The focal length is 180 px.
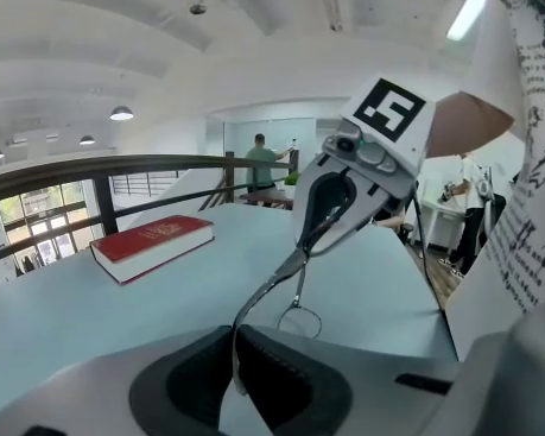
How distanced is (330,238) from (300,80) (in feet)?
12.590

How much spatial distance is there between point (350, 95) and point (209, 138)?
3.861 m

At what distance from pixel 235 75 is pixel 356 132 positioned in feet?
14.354

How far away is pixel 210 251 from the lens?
414mm

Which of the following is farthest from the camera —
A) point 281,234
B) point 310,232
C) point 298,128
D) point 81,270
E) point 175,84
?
point 298,128

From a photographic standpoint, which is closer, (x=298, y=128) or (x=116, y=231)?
(x=116, y=231)

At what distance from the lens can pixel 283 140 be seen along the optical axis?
5.201m

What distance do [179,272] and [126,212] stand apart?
1.868 feet

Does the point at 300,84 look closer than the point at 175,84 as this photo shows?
Yes

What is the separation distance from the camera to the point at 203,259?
1.219 ft

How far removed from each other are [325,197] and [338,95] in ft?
11.715

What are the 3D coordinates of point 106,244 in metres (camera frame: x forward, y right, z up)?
(0.283, -0.357, -0.048)

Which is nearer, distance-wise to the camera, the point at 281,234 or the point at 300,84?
the point at 281,234

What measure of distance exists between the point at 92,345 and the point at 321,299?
349 mm

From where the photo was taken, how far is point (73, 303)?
16.3 cm

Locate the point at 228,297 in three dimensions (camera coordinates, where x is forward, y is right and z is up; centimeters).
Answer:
(26.5, -6.9, -12.9)

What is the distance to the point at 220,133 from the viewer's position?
17.194ft

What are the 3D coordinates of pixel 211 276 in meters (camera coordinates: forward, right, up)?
(0.316, -0.114, -0.111)

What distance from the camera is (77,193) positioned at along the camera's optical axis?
3.564 m

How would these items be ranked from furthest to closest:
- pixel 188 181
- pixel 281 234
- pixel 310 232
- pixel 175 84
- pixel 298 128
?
pixel 298 128
pixel 175 84
pixel 188 181
pixel 281 234
pixel 310 232

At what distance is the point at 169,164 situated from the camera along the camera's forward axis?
31.23 inches

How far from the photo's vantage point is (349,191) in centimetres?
20.2

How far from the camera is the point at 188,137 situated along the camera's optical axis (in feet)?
13.829
